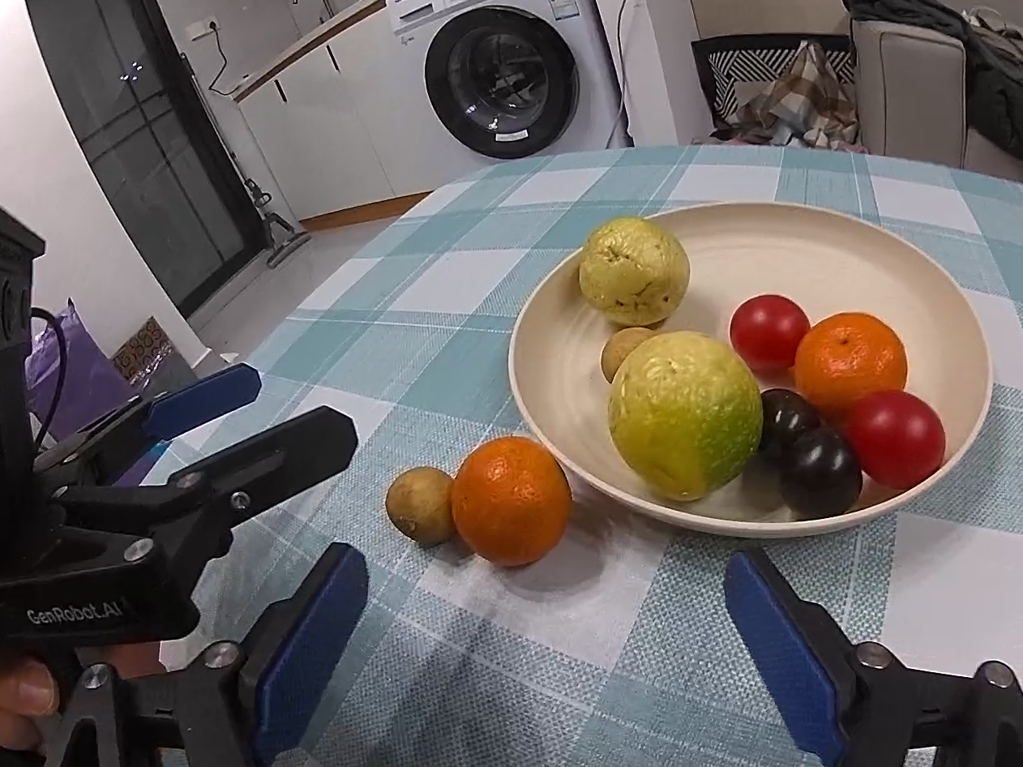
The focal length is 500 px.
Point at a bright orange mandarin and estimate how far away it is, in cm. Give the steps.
Location: (511, 496)
Opposite edges: (473, 452), (548, 552)
Size in pixels = √((548 - 473)² + (552 - 452)²) = 125 px
Real size ≈ 3.8 cm
Distance = focal length · real size / size in pixels = 500 · 3.8 / 125 = 15.2 cm
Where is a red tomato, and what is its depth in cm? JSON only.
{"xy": [893, 430], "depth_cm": 11.2}
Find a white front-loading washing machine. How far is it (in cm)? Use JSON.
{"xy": [506, 71], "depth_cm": 127.3}
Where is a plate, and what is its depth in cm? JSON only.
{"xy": [830, 262], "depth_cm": 21.0}
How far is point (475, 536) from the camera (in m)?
0.15
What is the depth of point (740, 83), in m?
1.26
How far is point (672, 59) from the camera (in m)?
1.04
